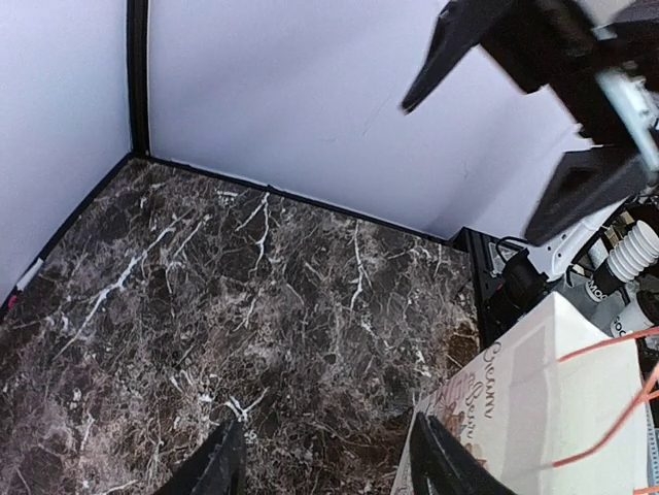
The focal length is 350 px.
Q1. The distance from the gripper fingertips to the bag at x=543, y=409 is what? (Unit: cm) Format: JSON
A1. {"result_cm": 17.7}

